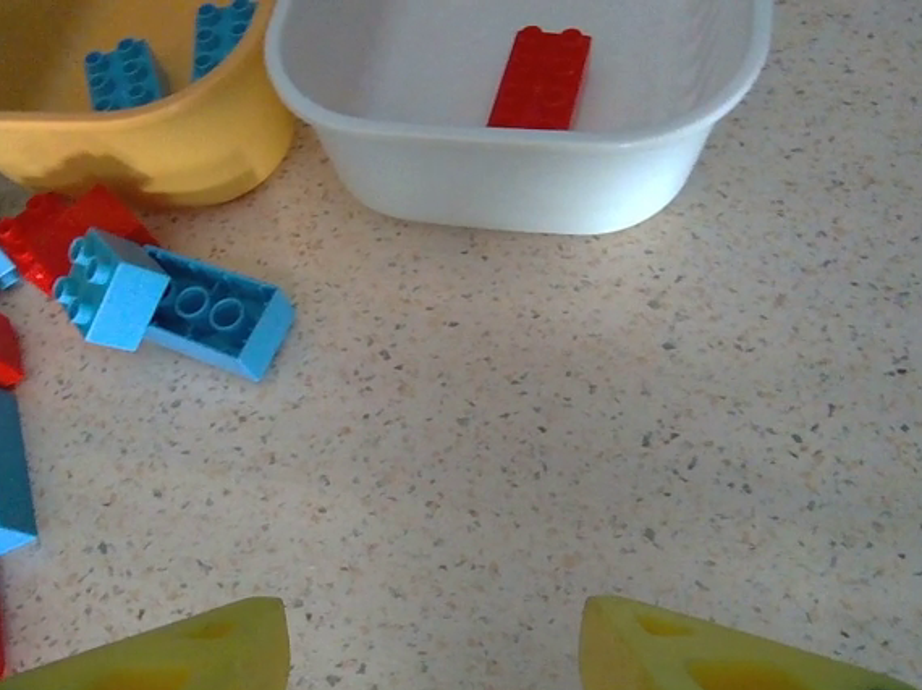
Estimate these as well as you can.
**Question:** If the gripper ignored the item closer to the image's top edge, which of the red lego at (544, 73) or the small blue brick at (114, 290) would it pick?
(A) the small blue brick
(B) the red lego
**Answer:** A

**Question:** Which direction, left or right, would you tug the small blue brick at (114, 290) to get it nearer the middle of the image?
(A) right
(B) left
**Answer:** A

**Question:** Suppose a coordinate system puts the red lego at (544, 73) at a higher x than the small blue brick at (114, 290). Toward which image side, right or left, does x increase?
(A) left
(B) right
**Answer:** B

